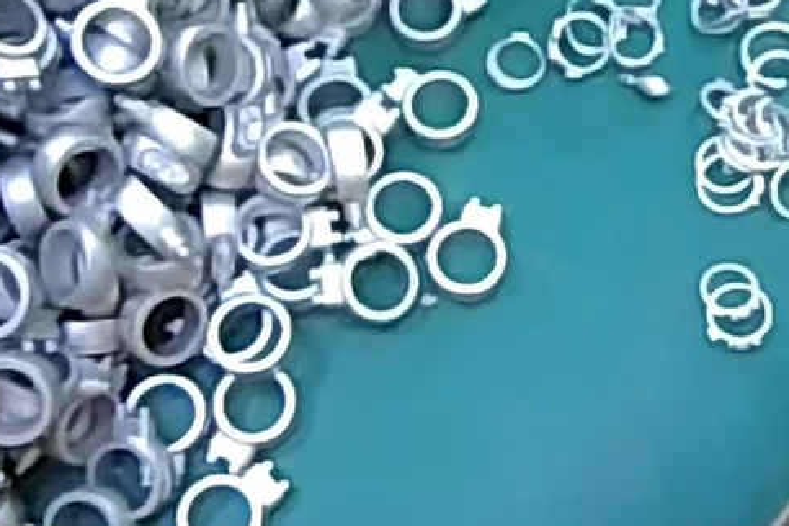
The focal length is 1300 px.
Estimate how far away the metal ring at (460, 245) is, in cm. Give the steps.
Edge pixels: (469, 200), (469, 302)
Physical size ≈ 3.4 cm
Size in pixels = 302 - 200 = 102 px
Distance = focal length × physical size / size in pixels = 1300 × 3.4 / 102 = 43.3 cm
